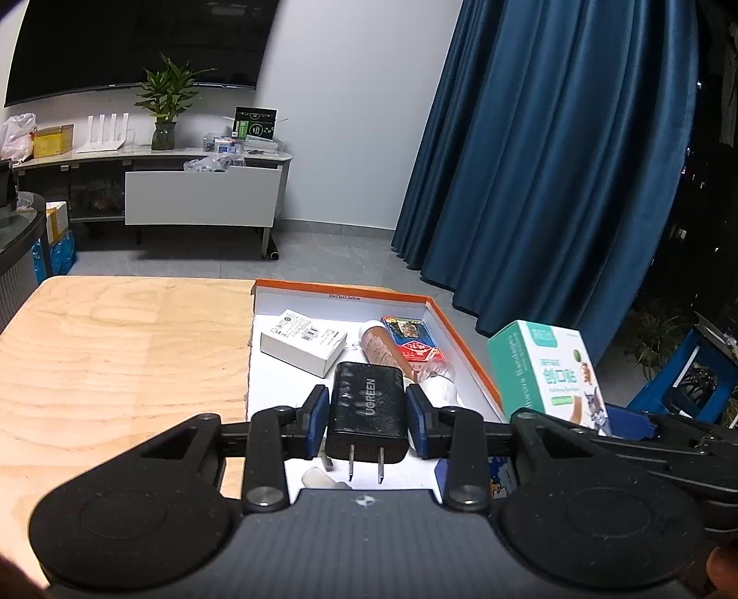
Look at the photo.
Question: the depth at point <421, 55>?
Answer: 1.40 meters

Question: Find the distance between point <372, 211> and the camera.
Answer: 1.88 meters

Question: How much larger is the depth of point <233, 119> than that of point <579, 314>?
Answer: 0.38 meters

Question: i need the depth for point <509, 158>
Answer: 1.16 meters

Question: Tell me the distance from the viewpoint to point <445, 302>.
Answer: 1.52 meters

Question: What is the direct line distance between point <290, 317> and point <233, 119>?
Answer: 1.46 meters

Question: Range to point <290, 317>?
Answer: 0.37 meters

